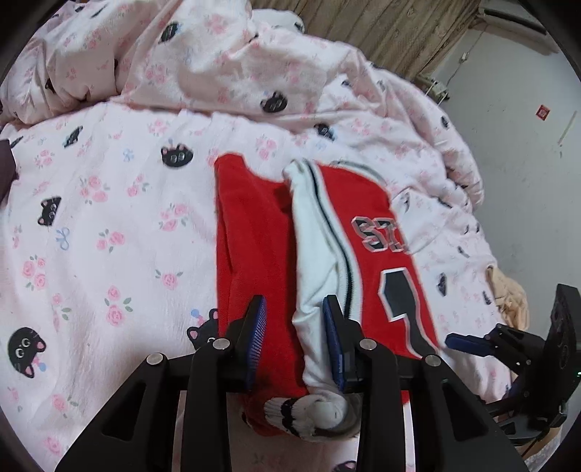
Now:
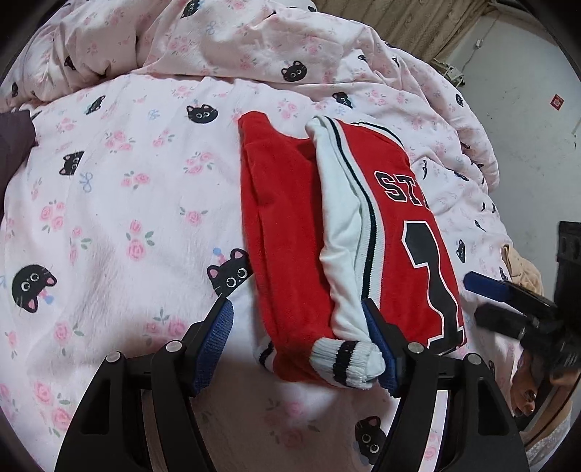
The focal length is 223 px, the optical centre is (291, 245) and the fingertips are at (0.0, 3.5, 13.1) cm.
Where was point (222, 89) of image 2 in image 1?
[198, 126]
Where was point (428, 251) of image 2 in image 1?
[406, 301]
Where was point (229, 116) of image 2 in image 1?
[205, 158]
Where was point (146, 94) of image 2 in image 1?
[122, 129]
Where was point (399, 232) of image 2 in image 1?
[376, 285]
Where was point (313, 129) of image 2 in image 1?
[290, 177]
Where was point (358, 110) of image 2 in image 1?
[340, 142]
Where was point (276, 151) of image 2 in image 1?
[251, 204]
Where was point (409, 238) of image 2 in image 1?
[387, 290]
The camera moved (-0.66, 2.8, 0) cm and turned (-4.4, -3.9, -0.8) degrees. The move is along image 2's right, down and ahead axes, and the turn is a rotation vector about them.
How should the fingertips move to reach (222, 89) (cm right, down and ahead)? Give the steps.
Match in image 1: (198, 126)
Lens distortion: too large to triangulate
Depth by eye: about 19.0 cm
Right of the camera: about -7.5 cm
Down from the camera: about -16.8 cm
Offset = (right, down, depth) - fingertips = (-7.5, -16.8, 19.0) - (0.0, 3.5, 13.1) = (-7.5, -20.3, 5.9) cm
Between the fingers? no
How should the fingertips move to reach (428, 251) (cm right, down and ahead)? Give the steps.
Match in image 1: (406, 301)
Lens distortion: too large to triangulate
Depth by eye: about 14.7 cm
Right of the camera: about 10.5 cm
Down from the camera: about 0.5 cm
Offset = (right, down, depth) - fingertips = (10.5, 0.5, 14.7) - (0.0, 3.5, 13.1) = (10.5, -3.0, 1.6) cm
Between the fingers? no
